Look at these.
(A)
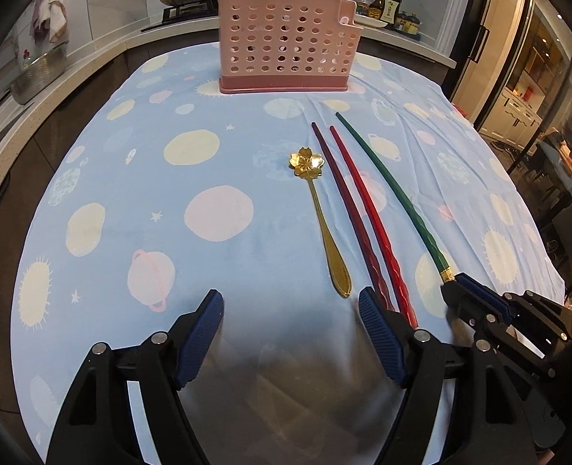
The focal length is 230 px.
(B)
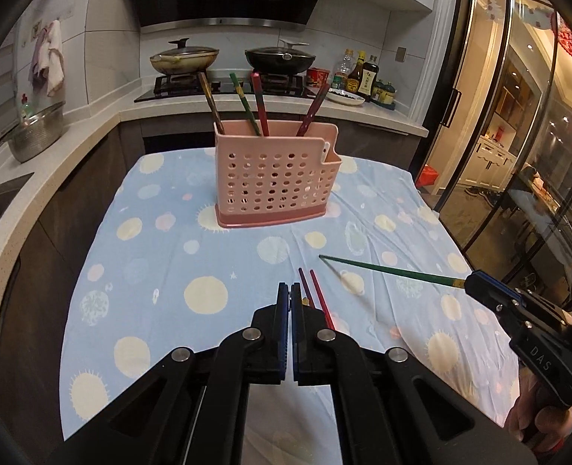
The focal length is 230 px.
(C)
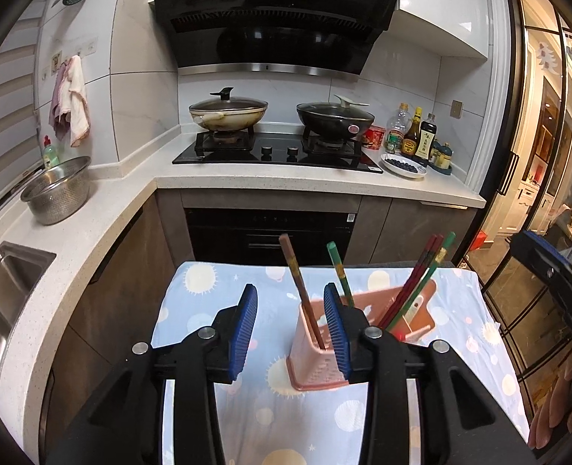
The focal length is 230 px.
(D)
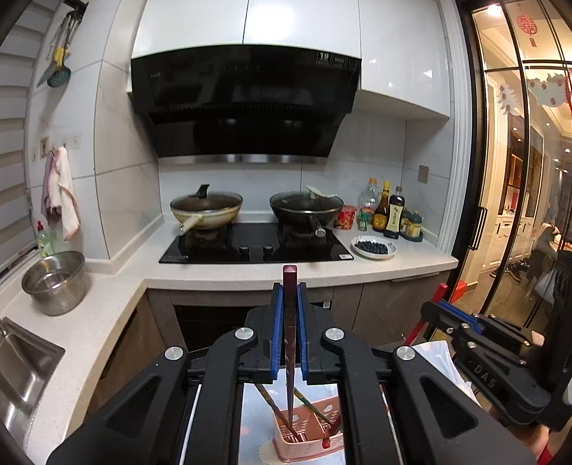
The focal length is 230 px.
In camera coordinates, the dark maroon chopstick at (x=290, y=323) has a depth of 12 centimetres.
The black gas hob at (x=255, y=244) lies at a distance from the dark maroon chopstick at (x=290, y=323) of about 85 centimetres.
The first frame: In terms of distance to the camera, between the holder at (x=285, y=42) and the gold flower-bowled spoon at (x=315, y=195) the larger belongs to the holder.
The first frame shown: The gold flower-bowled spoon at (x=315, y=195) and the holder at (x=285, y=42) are 20 centimetres apart.
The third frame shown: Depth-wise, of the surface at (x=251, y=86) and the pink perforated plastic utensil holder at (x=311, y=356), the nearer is the pink perforated plastic utensil holder at (x=311, y=356).
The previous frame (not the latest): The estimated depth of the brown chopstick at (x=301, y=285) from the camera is 20 centimetres.
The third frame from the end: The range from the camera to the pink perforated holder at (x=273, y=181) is 30 centimetres.
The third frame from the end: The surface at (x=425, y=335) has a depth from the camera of 25 centimetres.
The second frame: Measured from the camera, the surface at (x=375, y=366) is 7 centimetres away.
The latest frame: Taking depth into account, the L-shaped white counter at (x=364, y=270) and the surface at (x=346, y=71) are 76 centimetres apart.
